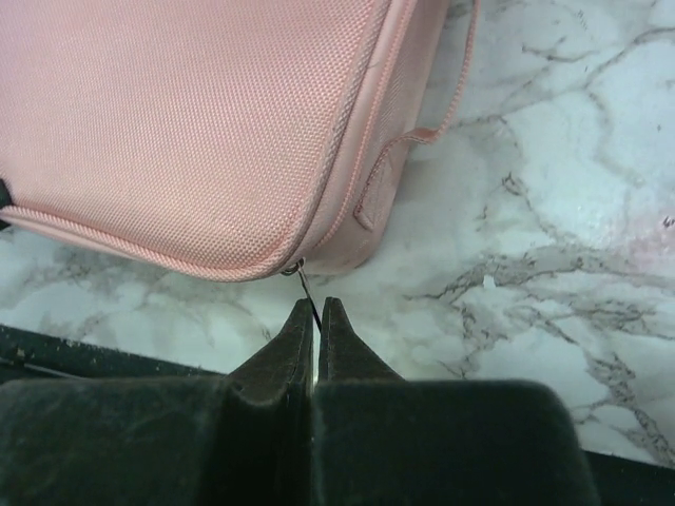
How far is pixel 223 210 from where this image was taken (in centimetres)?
13.1

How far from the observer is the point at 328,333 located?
108 millimetres

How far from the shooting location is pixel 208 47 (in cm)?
14.3

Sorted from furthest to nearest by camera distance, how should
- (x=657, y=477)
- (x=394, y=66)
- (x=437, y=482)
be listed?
(x=657, y=477), (x=394, y=66), (x=437, y=482)

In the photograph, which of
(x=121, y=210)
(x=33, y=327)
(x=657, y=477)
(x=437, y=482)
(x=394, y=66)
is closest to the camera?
(x=437, y=482)

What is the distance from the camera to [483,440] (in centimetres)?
3.1

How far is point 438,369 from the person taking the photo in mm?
214

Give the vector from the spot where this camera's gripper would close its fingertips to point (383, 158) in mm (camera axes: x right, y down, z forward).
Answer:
(22, -55, 2)

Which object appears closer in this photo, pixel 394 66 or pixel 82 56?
pixel 394 66

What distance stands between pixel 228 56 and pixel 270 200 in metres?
0.055

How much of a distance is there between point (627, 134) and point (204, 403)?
0.747 ft

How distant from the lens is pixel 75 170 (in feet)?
0.554

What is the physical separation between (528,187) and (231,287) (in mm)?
184

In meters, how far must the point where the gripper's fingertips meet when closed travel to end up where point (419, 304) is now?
0.087

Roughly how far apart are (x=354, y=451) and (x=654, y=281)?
20.8 centimetres

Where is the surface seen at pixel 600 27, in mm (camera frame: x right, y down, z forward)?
(129, -113, 203)

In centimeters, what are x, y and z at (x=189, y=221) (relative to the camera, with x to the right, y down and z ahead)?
(-5.0, -1.1, 13.6)

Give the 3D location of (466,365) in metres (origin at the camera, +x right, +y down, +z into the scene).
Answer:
(0.064, 0.056, 0.209)

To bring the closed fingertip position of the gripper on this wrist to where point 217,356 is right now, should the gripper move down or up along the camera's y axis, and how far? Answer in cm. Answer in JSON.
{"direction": "down", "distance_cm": 4.5}

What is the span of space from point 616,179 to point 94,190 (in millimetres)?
230

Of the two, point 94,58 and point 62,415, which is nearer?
point 62,415

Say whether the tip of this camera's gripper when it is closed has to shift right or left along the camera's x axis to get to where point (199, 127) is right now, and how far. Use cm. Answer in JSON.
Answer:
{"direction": "left", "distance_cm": 4.1}

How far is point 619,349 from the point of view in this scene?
0.186m

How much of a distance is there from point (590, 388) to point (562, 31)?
0.581ft

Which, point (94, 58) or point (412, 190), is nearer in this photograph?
point (94, 58)

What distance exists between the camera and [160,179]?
14.3 centimetres

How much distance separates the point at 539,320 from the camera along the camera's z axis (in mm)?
199
